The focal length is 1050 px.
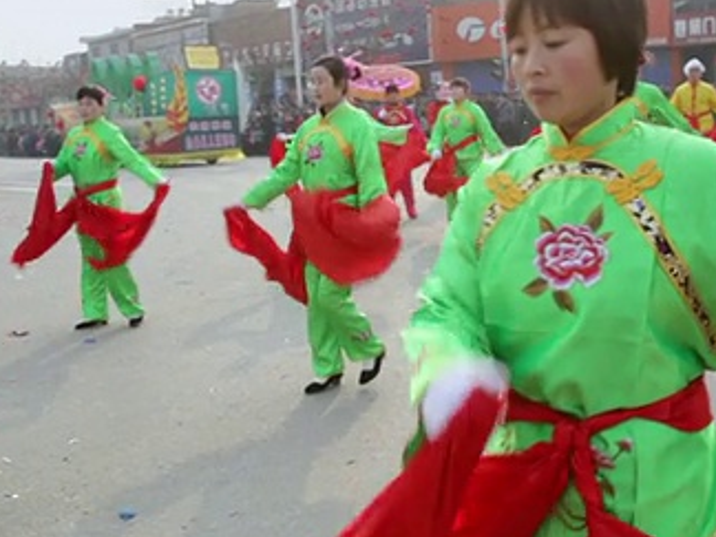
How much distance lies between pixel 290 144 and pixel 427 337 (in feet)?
15.0

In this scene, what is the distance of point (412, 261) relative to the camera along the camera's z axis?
10.3 m

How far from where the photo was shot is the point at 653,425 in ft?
5.74

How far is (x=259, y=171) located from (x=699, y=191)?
22296 millimetres

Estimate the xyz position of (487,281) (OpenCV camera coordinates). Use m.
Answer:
(0.23, 0.02, 1.88)

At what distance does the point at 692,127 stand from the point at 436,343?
35.4 feet

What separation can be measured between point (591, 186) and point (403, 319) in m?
6.00

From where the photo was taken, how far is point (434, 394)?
160 cm

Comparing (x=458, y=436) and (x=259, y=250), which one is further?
(x=259, y=250)

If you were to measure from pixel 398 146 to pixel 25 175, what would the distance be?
2234 cm

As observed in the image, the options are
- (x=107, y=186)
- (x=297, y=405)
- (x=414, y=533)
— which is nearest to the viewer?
(x=414, y=533)

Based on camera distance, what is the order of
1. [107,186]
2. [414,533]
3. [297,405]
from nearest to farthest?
[414,533]
[297,405]
[107,186]

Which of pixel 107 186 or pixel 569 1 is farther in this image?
pixel 107 186

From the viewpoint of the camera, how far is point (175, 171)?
27160 mm

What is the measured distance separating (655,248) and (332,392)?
4508 mm

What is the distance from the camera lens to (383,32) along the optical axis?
4362 cm

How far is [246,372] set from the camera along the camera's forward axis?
6.81m

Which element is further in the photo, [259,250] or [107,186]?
[107,186]

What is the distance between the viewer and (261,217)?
14283 millimetres

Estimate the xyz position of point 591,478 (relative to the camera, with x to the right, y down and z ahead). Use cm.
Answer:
(39, 35, 175)

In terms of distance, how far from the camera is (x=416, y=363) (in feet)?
5.64

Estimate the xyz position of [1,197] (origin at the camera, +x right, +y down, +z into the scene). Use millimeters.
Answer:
(-7311, -1463, 22307)

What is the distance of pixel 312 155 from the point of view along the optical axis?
19.9 feet
